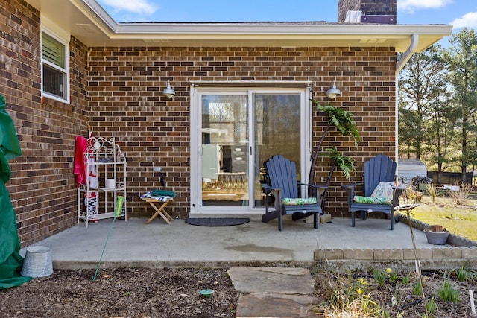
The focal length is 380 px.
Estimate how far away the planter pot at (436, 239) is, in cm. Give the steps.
Opposite edges: (424, 233), (449, 234)
Actual size: about 25.4 cm
Size in the image = sqrt((449 - 424)^2 + (234 - 233)^2) = 25 px
Depth = focal length * actual size / size in the image = 380 * 25.4 / 25 = 386.1 cm
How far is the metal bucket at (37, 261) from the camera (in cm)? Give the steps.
Opposite edges: (37, 245), (37, 278)
Actual size: about 27.4 cm
Size in the image = 278 - 245 = 33 px
Depth = focal length * actual size / size in the image = 380 * 27.4 / 33 = 315.5 cm
